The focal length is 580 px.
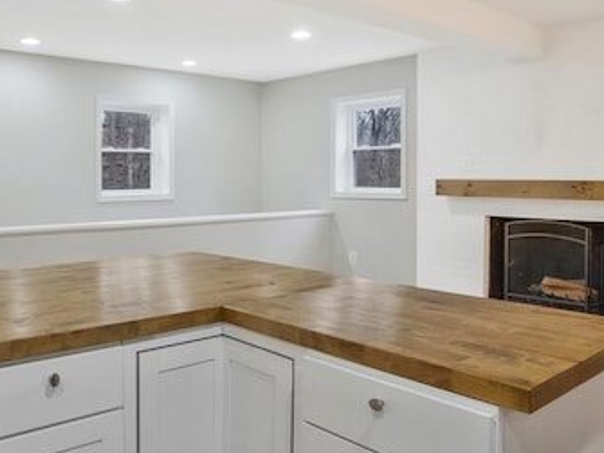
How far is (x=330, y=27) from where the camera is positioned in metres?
4.49

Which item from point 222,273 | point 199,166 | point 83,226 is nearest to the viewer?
point 222,273

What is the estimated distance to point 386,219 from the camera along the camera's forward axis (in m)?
5.98

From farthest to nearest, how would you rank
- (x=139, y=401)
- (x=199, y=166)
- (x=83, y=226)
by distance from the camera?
(x=199, y=166)
(x=83, y=226)
(x=139, y=401)

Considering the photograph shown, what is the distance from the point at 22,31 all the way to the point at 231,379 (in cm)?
374

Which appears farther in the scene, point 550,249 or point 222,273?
point 550,249

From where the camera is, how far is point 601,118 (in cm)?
453

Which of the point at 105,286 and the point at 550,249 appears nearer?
the point at 105,286

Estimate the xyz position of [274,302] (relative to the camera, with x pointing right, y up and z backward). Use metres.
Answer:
(-0.09, -0.22, -1.75)

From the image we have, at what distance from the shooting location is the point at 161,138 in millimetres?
6199

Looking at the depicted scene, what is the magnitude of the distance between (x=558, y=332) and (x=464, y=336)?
0.85ft

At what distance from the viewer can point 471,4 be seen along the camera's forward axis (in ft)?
13.0

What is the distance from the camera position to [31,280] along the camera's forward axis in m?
1.94

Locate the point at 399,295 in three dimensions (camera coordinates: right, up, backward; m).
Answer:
(0.29, -0.21, -1.93)

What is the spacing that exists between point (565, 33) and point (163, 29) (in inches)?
118

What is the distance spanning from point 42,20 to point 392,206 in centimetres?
365

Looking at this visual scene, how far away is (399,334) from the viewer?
4.76 ft

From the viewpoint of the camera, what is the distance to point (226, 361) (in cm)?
169

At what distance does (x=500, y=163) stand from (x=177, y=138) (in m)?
3.20

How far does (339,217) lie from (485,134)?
1822 mm

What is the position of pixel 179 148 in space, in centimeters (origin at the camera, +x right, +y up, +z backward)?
(-136, 86, -625)

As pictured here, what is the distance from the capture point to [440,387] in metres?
1.24

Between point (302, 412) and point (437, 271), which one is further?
point (437, 271)
